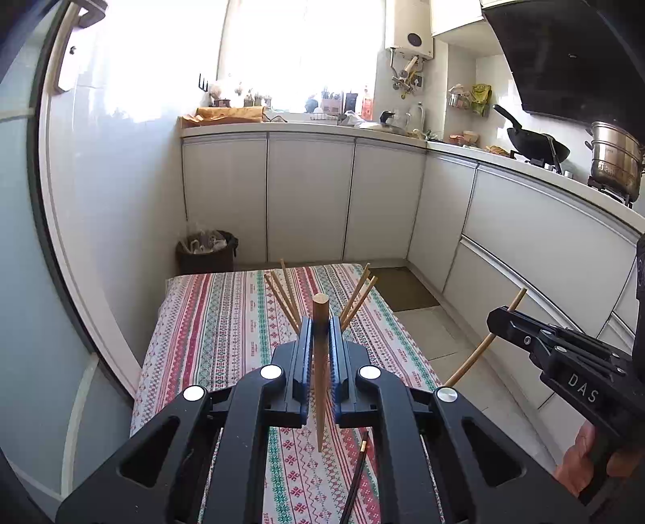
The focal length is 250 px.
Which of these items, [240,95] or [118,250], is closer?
[118,250]

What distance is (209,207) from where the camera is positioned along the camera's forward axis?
107.0 cm

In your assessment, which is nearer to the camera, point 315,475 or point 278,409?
point 278,409

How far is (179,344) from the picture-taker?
1.520ft

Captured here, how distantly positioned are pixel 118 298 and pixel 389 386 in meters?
0.667

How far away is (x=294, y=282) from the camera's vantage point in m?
0.720

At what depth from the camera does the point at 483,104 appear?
1.109 meters

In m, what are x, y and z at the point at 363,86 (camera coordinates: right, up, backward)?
(0.295, 1.272, -1.442)

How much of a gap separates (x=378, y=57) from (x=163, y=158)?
1540 millimetres

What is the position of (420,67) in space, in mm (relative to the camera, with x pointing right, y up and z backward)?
(710, 1421, -1280)

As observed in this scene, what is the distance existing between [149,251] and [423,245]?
1.265 meters

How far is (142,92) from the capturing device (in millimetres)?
456

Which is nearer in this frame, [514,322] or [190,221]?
[514,322]

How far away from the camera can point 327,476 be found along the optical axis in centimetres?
26.9

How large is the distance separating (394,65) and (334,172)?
3.514 ft

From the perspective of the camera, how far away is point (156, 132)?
2.068 feet

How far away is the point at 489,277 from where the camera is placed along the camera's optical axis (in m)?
0.811
